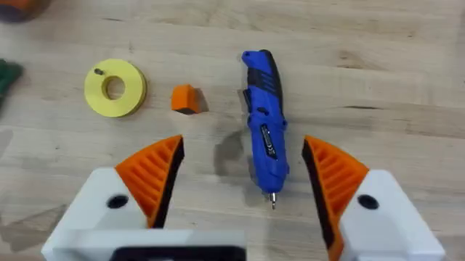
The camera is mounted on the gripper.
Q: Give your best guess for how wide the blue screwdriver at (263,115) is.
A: 0.051 metres
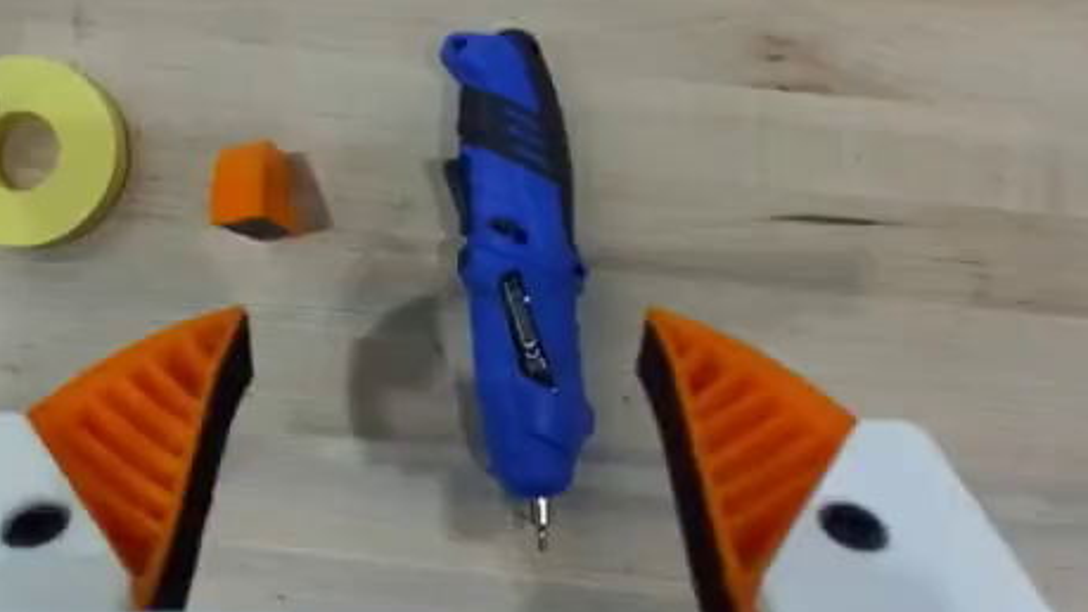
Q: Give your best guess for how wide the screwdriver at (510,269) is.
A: 0.053 metres
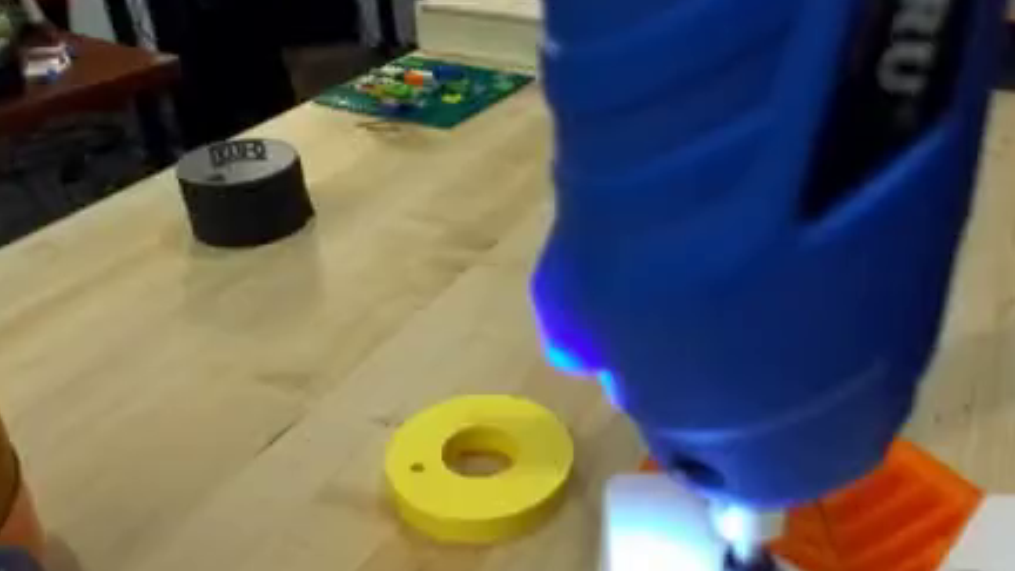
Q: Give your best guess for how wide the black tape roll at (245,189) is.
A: 0.084 metres
